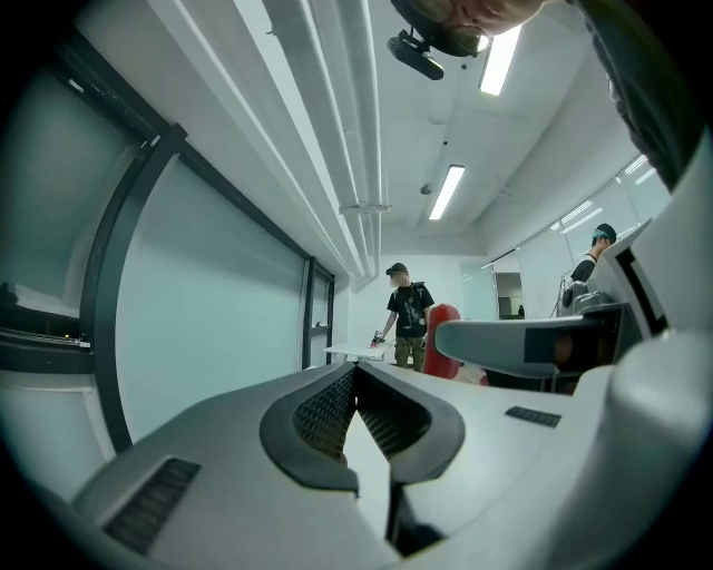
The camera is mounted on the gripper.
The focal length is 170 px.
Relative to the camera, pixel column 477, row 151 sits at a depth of 179.9 centimeters.
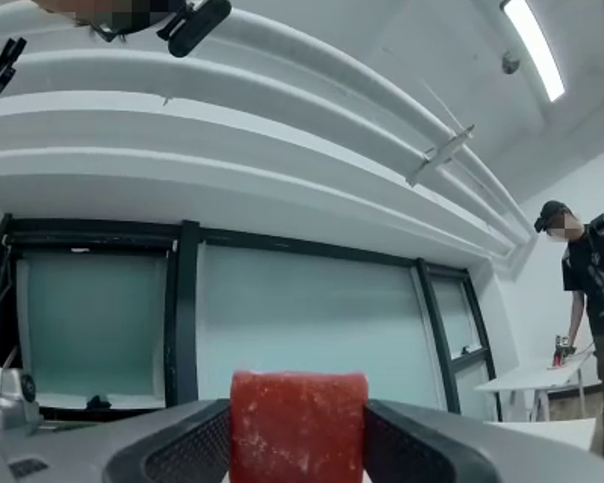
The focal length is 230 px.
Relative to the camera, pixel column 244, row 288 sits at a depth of 107.1 centimeters.
